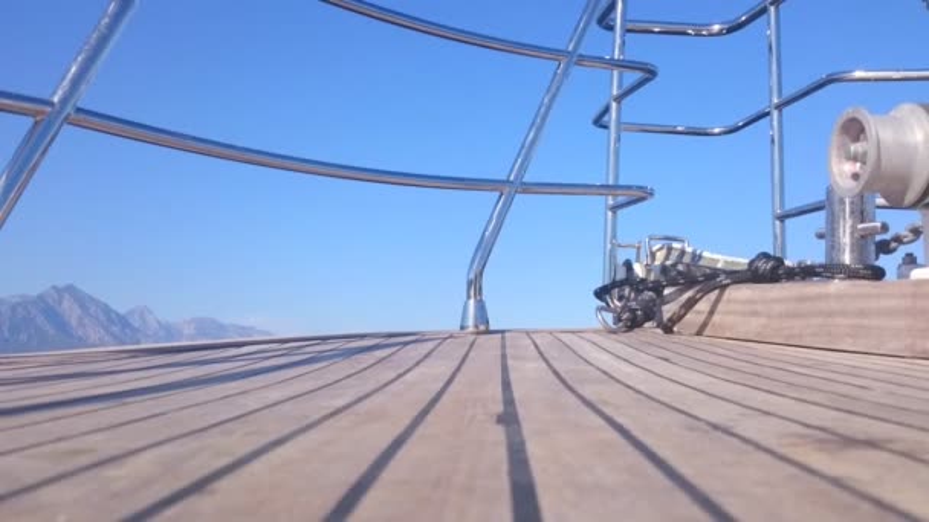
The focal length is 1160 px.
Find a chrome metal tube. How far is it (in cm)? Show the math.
Pixel: (848, 228)
Edge pixels: (845, 197), (851, 263)
Size in the image = sqrt((851 - 845)**2 + (263 - 197)**2) = 66 px
Physical size ~ 11.1 cm
Depth = focal length * physical size / size in the image = 1160 * 11.1 / 66 = 195.1 cm
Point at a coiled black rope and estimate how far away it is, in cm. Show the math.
Pixel: (715, 283)
Edge pixels: (596, 298), (880, 267)
Size in the image = sqrt((880 - 596)**2 + (298 - 267)**2) = 286 px
Physical size ~ 47.5 cm
Depth = focal length * physical size / size in the image = 1160 * 47.5 / 286 = 192.7 cm
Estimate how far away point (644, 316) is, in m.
2.149
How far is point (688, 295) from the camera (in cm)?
205.3
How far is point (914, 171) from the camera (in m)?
1.613
